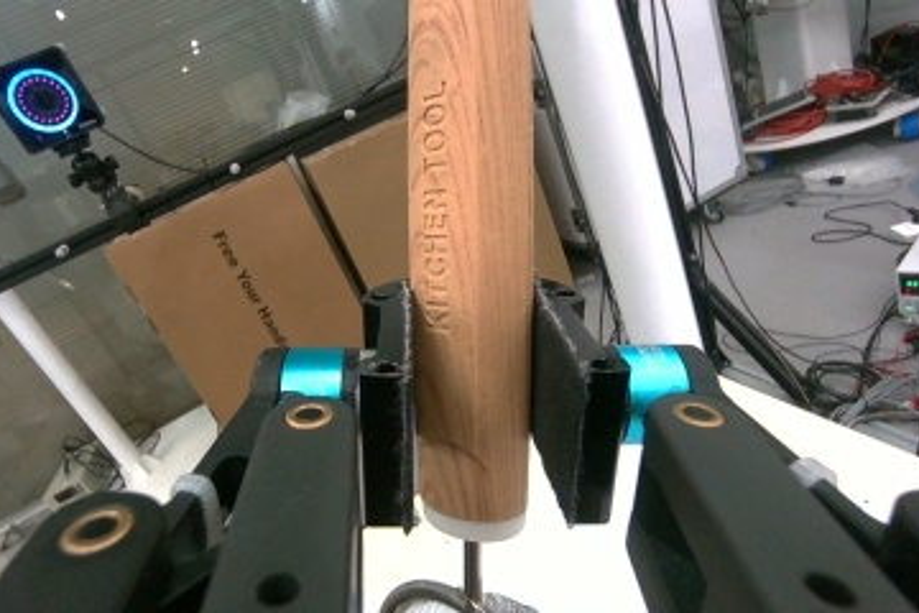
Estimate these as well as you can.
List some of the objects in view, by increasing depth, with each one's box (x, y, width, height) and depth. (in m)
brown cardboard box: [105, 163, 257, 261], 1.851 m
brown cardboard box: [304, 115, 268, 174], 1.890 m
red cable: [807, 69, 79, 36], 2.276 m
red cable: [751, 105, 74, 35], 2.408 m

